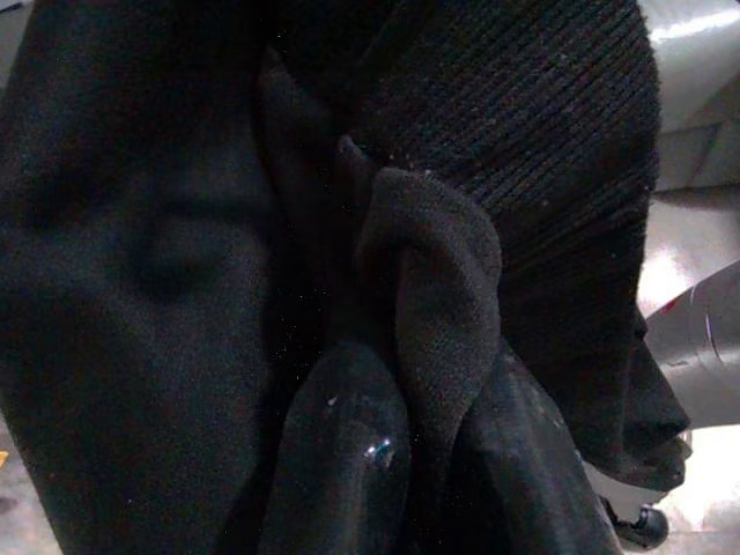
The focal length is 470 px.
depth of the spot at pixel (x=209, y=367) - 88 millimeters.
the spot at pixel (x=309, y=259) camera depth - 93 millimeters.
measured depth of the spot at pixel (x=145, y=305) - 88 millimeters.
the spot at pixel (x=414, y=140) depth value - 74 millimeters.
